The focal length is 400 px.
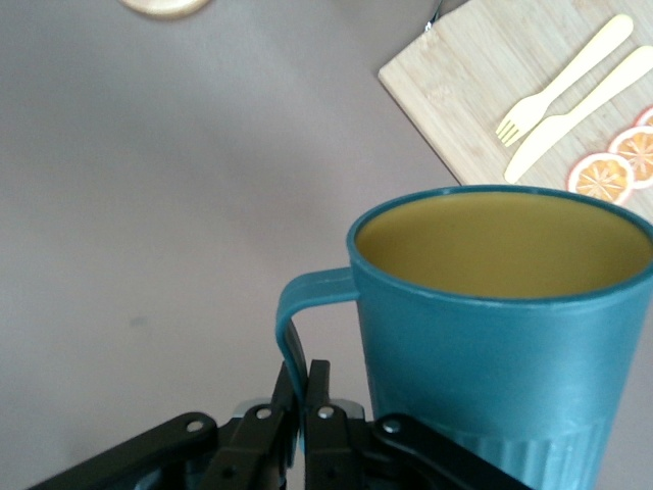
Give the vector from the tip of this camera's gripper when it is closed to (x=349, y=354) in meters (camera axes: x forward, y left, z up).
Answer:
(0.264, -0.032, -0.052)

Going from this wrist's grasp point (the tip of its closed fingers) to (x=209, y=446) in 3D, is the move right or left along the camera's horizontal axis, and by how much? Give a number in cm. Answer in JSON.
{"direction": "left", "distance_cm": 2.3}

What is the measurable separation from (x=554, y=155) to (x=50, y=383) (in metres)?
0.588

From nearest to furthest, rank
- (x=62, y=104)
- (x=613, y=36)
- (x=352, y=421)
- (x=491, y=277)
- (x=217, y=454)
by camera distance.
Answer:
1. (x=217, y=454)
2. (x=352, y=421)
3. (x=491, y=277)
4. (x=613, y=36)
5. (x=62, y=104)

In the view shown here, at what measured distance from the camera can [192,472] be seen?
0.108 metres

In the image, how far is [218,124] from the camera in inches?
15.93

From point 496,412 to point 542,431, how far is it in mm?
13

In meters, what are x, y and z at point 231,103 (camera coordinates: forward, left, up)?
(0.402, 0.101, 0.149)

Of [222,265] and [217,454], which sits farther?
[222,265]

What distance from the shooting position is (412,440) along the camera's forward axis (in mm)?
104

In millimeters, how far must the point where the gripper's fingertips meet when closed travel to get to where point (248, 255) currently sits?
272

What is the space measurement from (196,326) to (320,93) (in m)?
0.278

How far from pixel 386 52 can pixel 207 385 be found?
399 mm

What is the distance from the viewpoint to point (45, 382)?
441mm

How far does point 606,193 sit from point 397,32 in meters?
0.258

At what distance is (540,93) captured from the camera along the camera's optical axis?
14.67 inches

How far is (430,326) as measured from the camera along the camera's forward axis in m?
0.094

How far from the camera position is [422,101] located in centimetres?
38.1

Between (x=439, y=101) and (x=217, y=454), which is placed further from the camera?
(x=439, y=101)

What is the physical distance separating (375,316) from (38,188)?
1.493 feet

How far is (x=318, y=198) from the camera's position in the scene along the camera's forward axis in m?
0.411

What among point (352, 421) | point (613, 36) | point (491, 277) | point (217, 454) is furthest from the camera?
point (613, 36)

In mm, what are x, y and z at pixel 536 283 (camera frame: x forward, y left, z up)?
(135, -71, -12)

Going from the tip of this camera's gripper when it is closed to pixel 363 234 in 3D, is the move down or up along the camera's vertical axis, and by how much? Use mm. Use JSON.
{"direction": "up", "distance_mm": 67}

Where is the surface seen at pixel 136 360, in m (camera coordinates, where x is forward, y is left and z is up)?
(0.436, 0.215, -0.124)

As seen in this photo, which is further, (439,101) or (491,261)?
(439,101)

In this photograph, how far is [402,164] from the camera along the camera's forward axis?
1.327 ft
